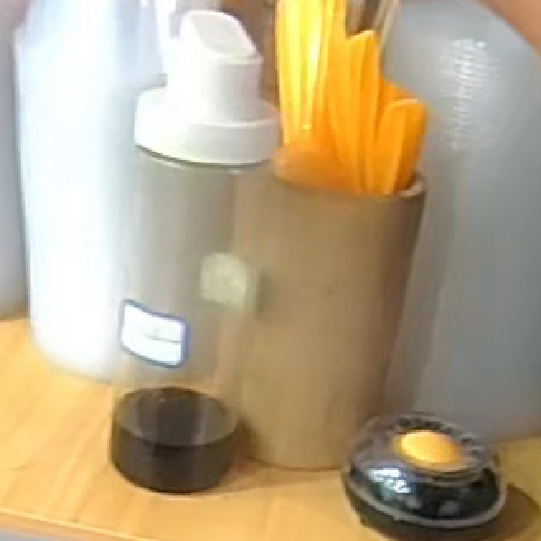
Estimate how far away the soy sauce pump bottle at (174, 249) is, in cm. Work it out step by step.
Endpoints: (217, 12), (177, 495)
Actual size ≈ 22.8 cm
Apparent size = √((217 − 177)² + (495 − 12)²) = 485 px
Focal length ≈ 1110 px
Depth = focal length × actual size / apparent size = 1110 × 22.8 / 485 = 52.2 cm
